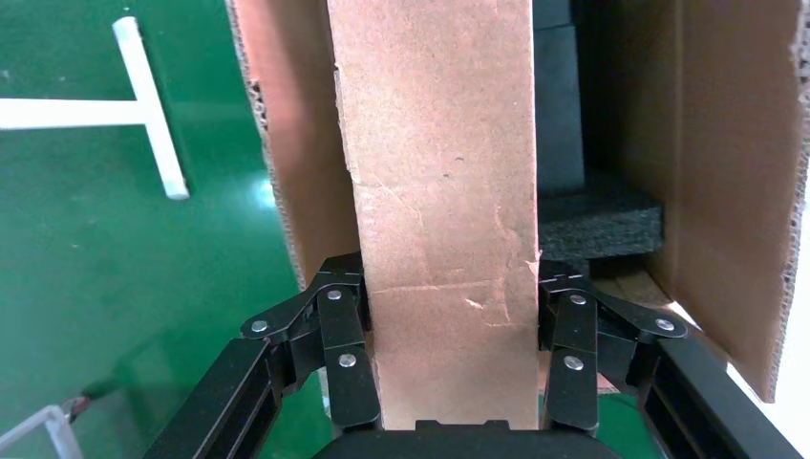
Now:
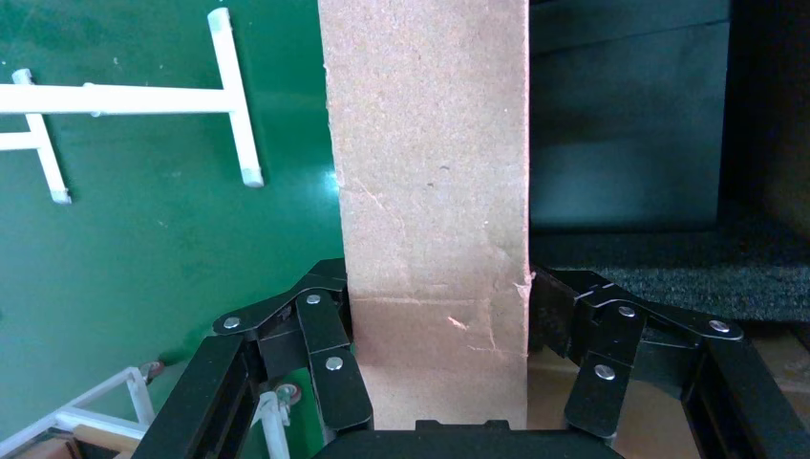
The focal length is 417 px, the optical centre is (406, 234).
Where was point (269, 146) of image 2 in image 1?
[191, 156]
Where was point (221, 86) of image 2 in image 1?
[133, 97]
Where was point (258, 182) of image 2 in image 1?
[183, 194]
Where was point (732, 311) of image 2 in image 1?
[592, 252]
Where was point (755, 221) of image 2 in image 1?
[611, 184]
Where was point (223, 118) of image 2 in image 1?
[139, 130]
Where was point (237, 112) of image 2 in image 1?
[154, 123]
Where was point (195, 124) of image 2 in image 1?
[107, 138]
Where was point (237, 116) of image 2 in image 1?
[154, 127]
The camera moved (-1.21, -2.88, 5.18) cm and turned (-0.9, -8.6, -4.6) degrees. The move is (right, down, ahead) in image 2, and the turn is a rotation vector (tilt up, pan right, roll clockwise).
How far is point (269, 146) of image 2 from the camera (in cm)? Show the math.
Match in image 1: (191, 156)
Lens distortion: small
With the camera's turn undone = (191, 156) rotated by (0.9, 8.6, 4.6) degrees = (271, 141)
Disparity in y = 141 - 146 = -5 px, too small to triangulate
Depth ≈ 132.5 cm
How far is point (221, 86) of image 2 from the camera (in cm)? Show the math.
Match in image 1: (133, 97)
Lens distortion: small
With the camera's turn undone = (133, 97) rotated by (0.9, 8.6, 4.6) degrees = (225, 83)
Disparity in x = 225 - 221 = 4 px, too small to triangulate
Depth ≈ 132.1 cm
